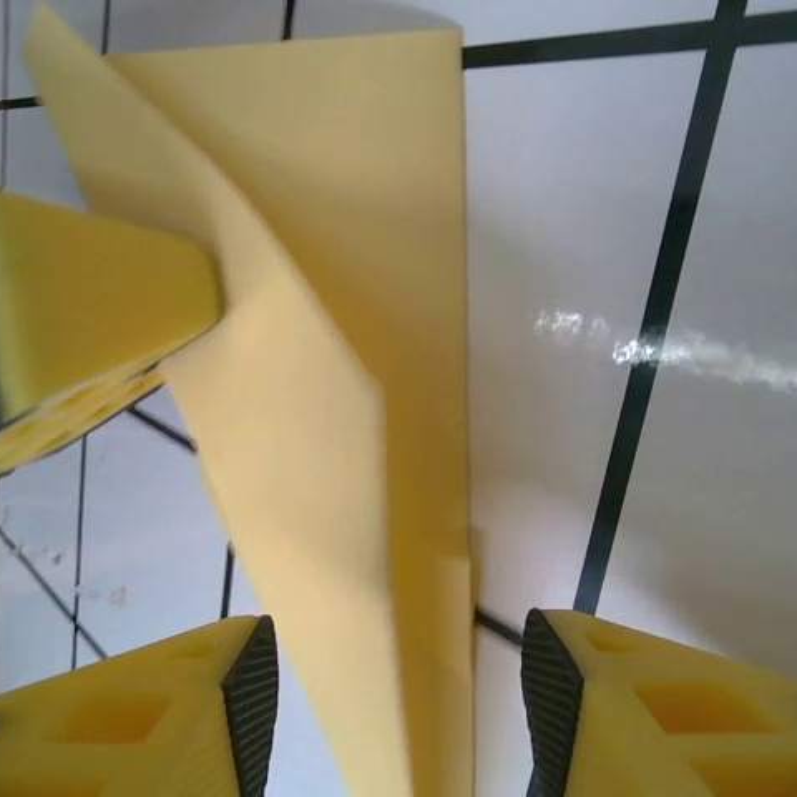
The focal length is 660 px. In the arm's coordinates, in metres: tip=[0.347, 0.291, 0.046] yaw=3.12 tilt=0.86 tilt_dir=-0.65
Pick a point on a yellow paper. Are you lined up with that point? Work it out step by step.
Yellow paper: at (308, 158)
Going straight down, the gripper lands at: (526, 596)
Error right in the image ~ -0.043 m
Error up in the image ~ 0.086 m
Image right, in the arm's axes = (cos(yaw), sin(yaw)) = (cos(3.12), sin(3.12)) = (-1.000, 0.022)
Image up, in the arm's axes = (-sin(yaw), cos(yaw)) = (-0.022, -1.000)
Move = error right * image right + error up * image up = -0.043 * (-1.000, 0.022) + 0.086 * (-0.022, -1.000) = (0.041, -0.087) m
Target = tip + move = (0.347, 0.291) + (0.041, -0.087) = (0.388, 0.204) m
Length of the move = sqrt(0.041**2 + (-0.087)**2) = 0.096 m
Lined up (within 0.02 m)? 0.096 >= 0.02, so no
